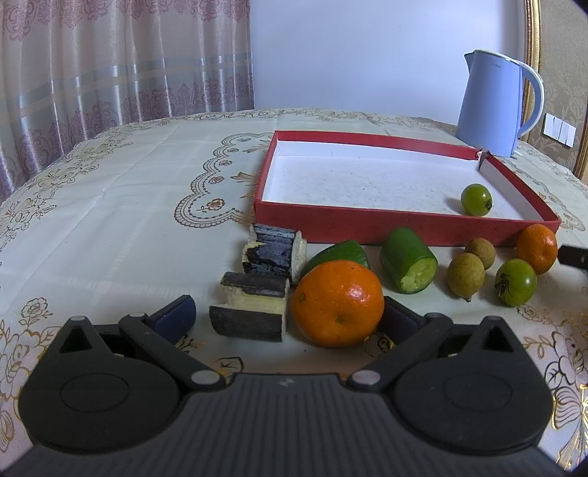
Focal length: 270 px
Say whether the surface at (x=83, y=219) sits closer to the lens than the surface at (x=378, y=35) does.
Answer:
Yes
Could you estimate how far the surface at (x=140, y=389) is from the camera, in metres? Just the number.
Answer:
0.05
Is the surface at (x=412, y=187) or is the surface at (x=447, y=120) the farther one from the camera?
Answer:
surface at (x=447, y=120)
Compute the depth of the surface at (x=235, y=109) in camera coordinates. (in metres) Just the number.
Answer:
1.22
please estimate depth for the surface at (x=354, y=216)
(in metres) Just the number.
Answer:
0.18
